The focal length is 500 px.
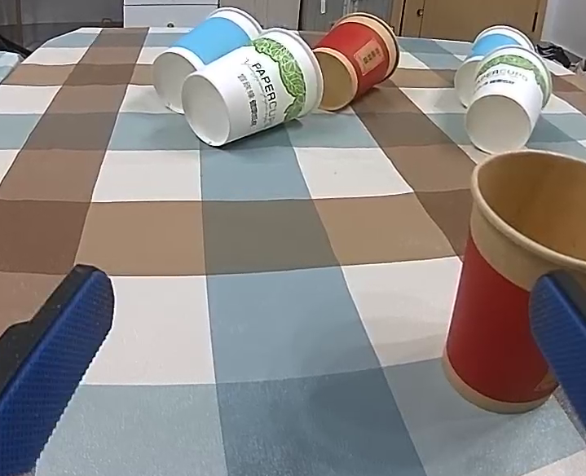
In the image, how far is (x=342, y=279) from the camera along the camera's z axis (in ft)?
0.80

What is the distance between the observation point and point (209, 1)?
1.64 m

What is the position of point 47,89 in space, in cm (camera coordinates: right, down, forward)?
(-22.9, -12.6, 40.9)

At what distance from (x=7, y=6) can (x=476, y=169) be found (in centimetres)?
236.4

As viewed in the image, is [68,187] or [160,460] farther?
[68,187]

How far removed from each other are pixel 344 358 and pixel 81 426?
0.351 feet

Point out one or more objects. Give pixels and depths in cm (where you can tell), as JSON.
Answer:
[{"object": "blue cup", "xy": [200, 53], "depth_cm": 35.6}, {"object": "green cup", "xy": [253, 98], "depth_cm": 32.3}, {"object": "checked table", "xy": [204, 348], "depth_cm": 20.2}, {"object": "red cup", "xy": [530, 307]}]

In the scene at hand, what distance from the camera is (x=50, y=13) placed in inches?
74.87

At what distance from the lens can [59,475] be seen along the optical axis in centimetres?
14.6

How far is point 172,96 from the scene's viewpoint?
1.244ft

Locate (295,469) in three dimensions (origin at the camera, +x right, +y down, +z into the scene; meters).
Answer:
(0.000, 0.081, 0.161)

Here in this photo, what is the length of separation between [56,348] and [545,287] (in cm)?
11.0

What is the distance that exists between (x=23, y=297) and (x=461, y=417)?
19.4cm

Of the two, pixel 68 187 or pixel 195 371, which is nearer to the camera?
pixel 195 371

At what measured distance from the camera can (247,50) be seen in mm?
335

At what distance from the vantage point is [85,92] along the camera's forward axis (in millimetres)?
406

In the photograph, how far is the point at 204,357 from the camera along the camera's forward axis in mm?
199
